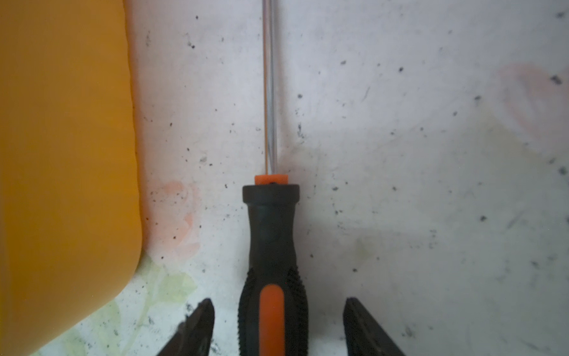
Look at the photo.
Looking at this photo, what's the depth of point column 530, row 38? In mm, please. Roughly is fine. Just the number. 83
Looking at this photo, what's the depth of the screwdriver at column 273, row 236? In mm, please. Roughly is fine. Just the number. 84
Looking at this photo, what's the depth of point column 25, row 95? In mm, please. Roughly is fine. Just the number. 69
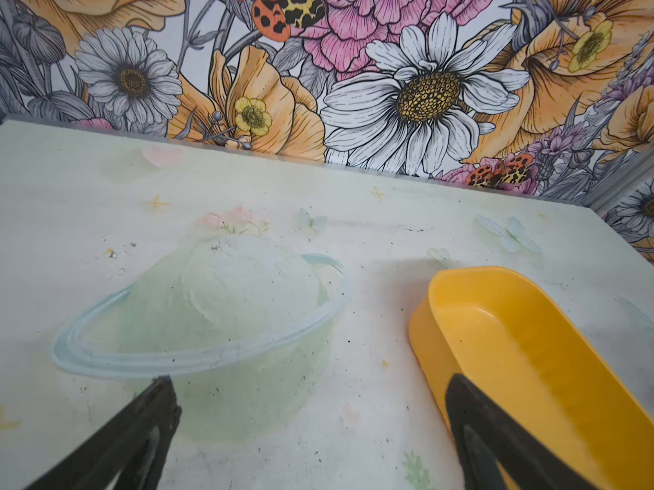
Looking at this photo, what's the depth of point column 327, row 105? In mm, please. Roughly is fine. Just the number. 428
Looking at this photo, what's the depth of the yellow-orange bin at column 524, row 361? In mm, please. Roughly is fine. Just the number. 326
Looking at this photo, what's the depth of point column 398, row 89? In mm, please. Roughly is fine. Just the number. 431
